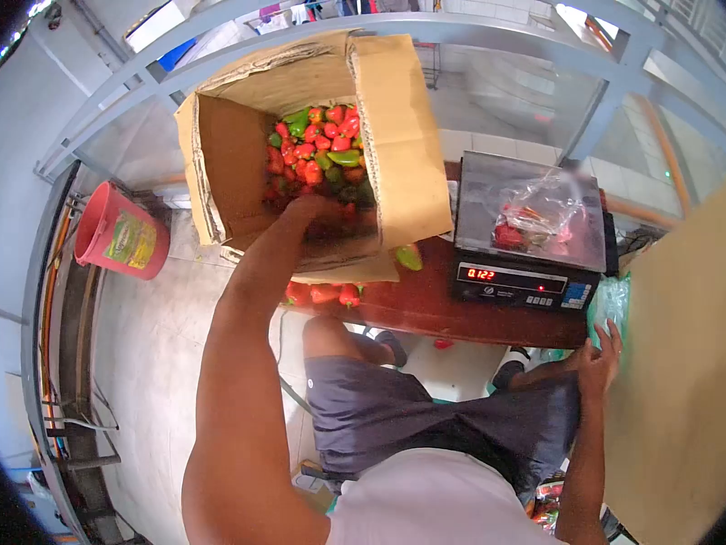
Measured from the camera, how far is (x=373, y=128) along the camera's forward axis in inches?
12.23

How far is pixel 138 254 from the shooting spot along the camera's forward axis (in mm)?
1200

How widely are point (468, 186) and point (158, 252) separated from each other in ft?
5.54

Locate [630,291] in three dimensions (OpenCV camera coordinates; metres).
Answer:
(0.610, 0.056, 0.418)

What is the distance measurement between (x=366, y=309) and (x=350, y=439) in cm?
28.4

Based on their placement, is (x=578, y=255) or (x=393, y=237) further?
(x=578, y=255)

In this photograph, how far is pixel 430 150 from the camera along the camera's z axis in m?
0.33

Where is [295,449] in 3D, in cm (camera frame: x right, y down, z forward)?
(-29.2, 74.7, 98.2)

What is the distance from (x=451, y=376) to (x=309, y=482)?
2.158 feet

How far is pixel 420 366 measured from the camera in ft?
3.22

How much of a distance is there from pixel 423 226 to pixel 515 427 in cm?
41.0

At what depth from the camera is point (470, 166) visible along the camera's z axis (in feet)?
1.72

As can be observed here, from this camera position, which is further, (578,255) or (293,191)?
(293,191)

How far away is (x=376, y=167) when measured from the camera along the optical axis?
12.97 inches

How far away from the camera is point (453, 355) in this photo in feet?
3.29

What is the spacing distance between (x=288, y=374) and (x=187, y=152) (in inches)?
36.01

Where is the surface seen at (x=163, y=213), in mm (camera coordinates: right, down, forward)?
(-1355, -370, 1501)

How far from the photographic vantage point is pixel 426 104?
31.4 centimetres

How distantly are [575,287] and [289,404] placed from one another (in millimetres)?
1072

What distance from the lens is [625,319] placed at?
0.42 metres
